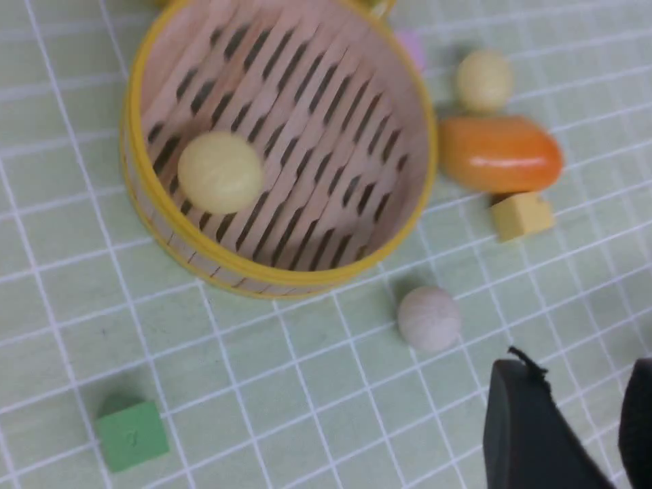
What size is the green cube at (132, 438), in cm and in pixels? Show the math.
True span ≈ 3.5 cm
Opposite edges: (121, 409), (141, 463)
Span in the image = √((141 − 121)² + (463 − 409)²) = 58 px
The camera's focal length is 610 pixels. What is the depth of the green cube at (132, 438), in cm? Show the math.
Depth = focal length × true span ÷ span in the image = 610 × 3.5 ÷ 58 = 36.8 cm
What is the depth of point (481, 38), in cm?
64.4
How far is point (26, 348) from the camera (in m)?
0.405
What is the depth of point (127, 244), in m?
0.444
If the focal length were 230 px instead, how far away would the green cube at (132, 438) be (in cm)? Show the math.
Depth = focal length × true span ÷ span in the image = 230 × 3.5 ÷ 58 = 13.9 cm
